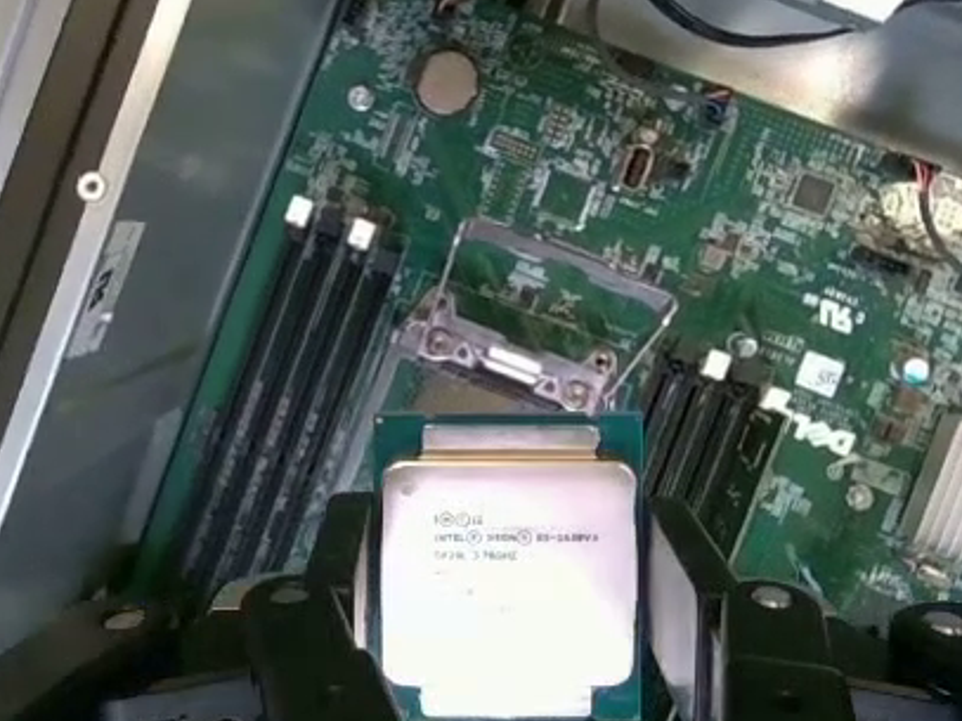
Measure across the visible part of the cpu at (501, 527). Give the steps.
True size: about 4.4 cm
Edge pixels: (501, 417), (501, 719)
Size in pixels = 719 - 417 = 302 px
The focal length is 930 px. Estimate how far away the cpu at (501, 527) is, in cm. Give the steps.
Distance from the camera = focal length * true size / size in pixels = 930 * 4.4 / 302 = 13.5 cm
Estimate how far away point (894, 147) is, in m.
0.309
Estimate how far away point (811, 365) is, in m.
0.297
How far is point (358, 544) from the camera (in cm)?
12.2
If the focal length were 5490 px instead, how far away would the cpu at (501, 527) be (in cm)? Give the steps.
Distance from the camera = focal length * true size / size in pixels = 5490 * 4.4 / 302 = 80.0 cm
